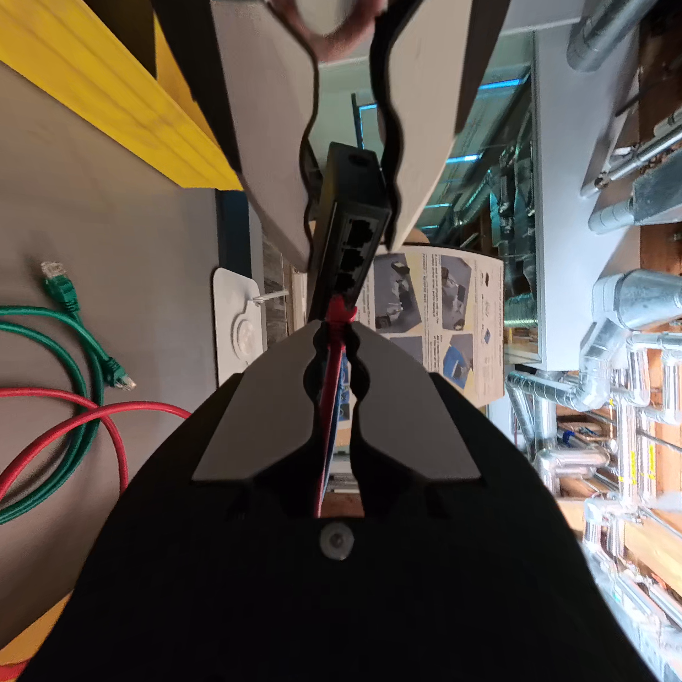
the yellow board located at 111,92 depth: 21.8 cm
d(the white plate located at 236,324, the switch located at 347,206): 42.4 cm
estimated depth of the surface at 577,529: 255.4 cm
